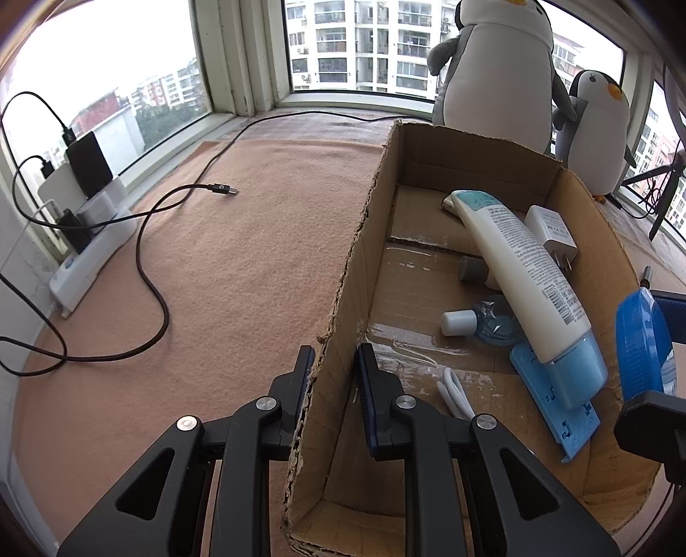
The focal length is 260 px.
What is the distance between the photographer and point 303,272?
0.564 feet

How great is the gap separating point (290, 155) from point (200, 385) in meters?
0.257

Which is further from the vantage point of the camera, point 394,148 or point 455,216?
point 455,216

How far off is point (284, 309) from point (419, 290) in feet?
0.269

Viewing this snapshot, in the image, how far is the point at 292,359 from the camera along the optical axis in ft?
0.448

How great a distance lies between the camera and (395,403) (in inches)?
3.04

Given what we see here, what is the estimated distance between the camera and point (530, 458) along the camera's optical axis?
46 millimetres

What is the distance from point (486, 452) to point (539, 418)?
0.282 ft

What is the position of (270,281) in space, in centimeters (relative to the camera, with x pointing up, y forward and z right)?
(0.3, 16.9, -4.4)

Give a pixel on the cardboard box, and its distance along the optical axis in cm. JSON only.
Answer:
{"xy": [343, 300], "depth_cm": 8.7}

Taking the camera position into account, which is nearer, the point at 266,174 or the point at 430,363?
the point at 430,363

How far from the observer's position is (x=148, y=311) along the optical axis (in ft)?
0.513

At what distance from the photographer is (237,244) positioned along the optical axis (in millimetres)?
191

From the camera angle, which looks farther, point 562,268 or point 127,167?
point 127,167

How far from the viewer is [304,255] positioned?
0.593ft

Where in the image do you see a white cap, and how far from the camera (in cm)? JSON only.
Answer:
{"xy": [458, 323], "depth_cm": 12.6}

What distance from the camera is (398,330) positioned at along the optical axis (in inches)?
5.56

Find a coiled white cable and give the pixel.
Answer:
[454,392]

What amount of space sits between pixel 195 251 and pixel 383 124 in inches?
12.91

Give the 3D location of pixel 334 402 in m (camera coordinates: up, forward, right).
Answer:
(-0.042, 0.088, -0.001)
